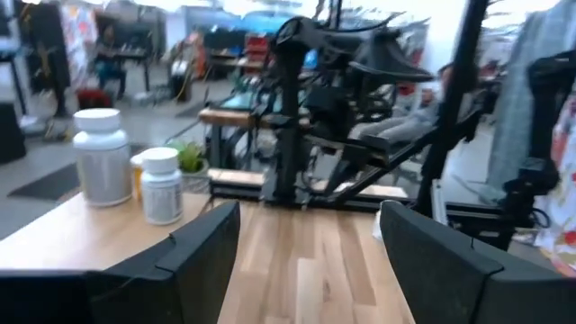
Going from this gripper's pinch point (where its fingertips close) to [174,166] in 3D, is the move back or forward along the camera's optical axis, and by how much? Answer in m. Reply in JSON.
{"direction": "forward", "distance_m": 0.272}

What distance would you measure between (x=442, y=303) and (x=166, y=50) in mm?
5917

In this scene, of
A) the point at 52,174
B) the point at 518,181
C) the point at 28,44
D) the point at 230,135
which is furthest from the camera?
the point at 28,44

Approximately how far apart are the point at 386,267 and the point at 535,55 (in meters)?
3.079

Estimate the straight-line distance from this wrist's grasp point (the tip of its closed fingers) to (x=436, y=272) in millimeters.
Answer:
46

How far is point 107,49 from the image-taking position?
193.11 inches

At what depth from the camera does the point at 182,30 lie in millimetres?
5045

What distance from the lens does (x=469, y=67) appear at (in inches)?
24.85

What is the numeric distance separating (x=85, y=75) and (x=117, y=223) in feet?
18.352

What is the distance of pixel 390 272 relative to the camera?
55.8 centimetres

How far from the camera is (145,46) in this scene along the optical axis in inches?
201.96

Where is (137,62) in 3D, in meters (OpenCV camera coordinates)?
(-2.748, -1.836, 5.210)

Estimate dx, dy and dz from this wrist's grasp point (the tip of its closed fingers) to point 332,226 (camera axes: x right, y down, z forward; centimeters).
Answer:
(9.2, 12.8, 58.6)

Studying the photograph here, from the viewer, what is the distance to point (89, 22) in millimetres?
4654

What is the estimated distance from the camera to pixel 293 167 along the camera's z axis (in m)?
0.741

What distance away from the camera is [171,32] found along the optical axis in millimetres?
5061

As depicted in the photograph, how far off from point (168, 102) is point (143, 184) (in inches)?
220.28

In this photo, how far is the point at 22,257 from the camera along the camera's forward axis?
0.320 m

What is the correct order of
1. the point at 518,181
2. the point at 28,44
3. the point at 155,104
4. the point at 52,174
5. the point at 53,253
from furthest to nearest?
1. the point at 155,104
2. the point at 28,44
3. the point at 52,174
4. the point at 518,181
5. the point at 53,253

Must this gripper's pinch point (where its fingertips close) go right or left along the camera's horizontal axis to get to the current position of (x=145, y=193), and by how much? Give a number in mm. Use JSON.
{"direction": "left", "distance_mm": 197}

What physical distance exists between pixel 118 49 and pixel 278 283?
5887 millimetres

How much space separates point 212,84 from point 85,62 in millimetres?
2039

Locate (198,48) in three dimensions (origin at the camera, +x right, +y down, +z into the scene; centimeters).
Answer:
(-161.1, -205.0, 511.4)

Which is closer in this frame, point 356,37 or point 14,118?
point 356,37

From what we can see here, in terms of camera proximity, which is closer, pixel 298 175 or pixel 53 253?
pixel 53 253

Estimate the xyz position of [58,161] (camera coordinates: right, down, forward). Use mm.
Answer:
(-2413, -30, 3013)
